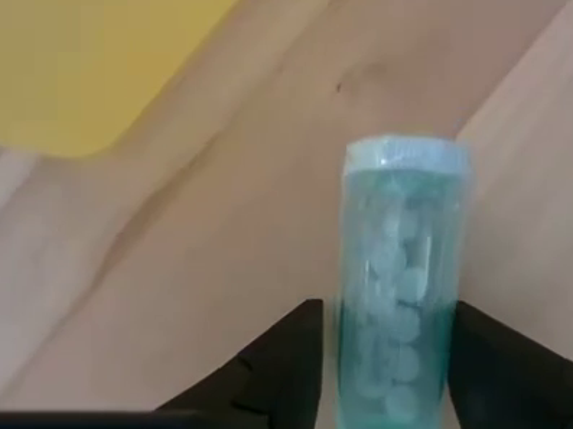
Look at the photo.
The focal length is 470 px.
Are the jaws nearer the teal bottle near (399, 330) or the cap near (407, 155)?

It's the teal bottle.

